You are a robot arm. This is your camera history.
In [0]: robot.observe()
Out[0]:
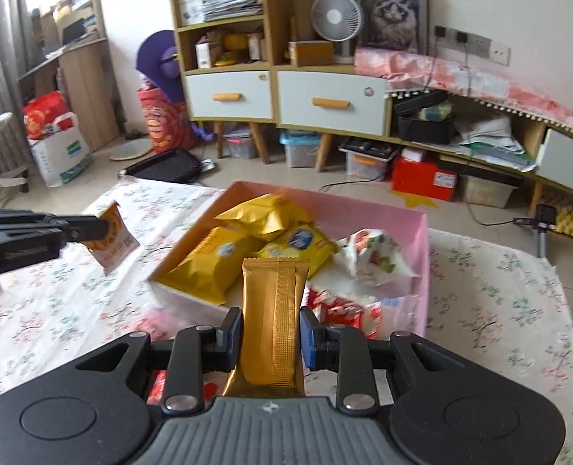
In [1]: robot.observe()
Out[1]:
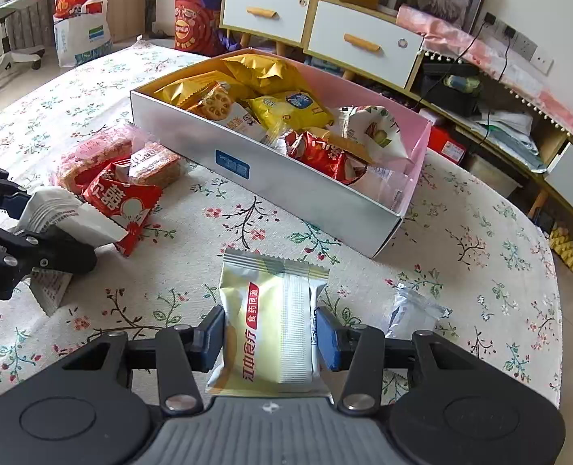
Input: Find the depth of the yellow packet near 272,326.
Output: 13.6 centimetres
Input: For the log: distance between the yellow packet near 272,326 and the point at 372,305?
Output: 8.4 centimetres
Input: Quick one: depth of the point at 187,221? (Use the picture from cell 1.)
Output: 20.2 centimetres
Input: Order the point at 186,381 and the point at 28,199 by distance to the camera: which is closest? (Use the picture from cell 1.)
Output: The point at 186,381
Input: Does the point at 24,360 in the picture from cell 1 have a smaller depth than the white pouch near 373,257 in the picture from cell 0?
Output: Yes
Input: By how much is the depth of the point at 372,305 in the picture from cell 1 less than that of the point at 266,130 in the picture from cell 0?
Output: 97.7 centimetres
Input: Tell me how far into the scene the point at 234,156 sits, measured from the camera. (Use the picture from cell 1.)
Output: 21.6 centimetres
